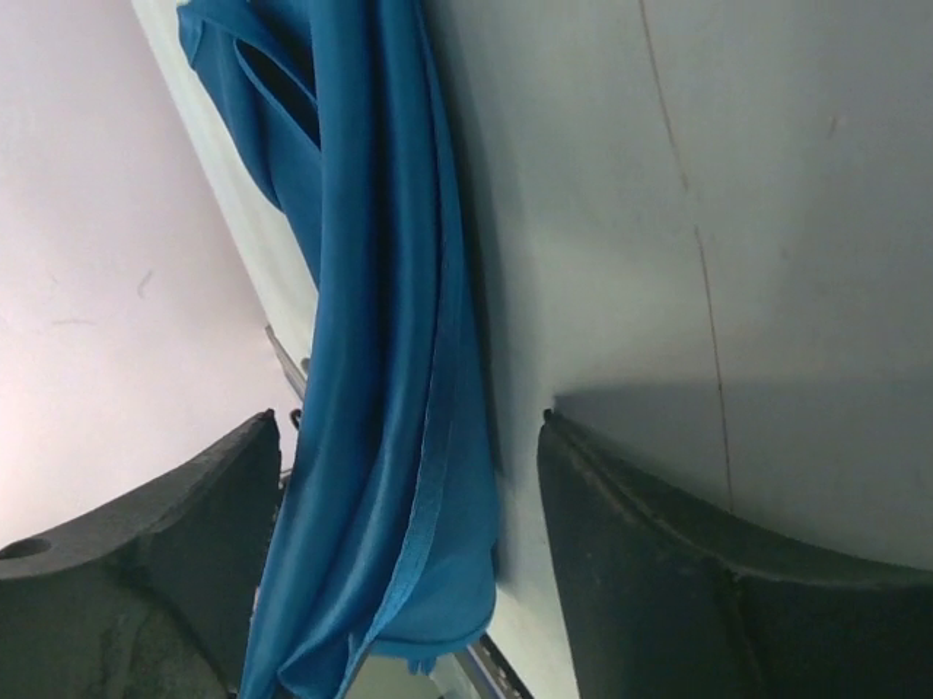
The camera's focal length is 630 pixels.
The cloth @ (292, 101) lies roughly 109 millimetres from the fingertips.
